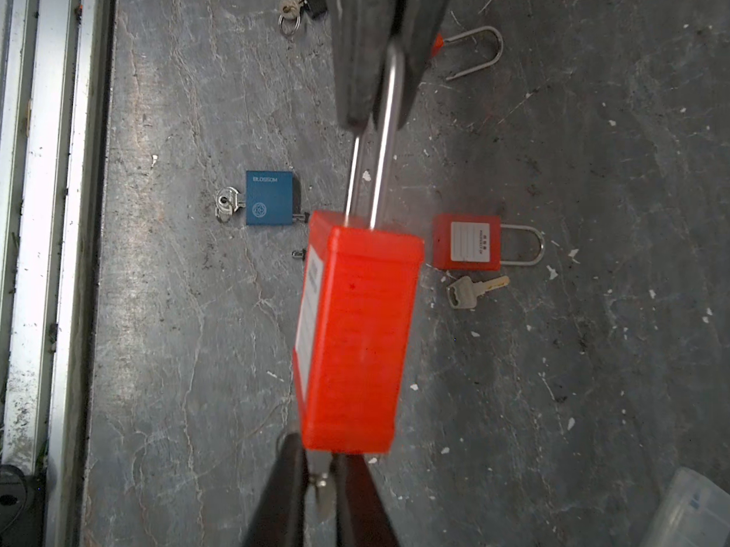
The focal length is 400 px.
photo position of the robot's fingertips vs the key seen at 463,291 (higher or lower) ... lower
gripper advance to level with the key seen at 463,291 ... 0.192 m
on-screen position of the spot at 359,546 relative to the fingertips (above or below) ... below
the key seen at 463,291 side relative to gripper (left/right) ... right
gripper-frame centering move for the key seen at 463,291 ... right by 0.115 m, down by 0.094 m
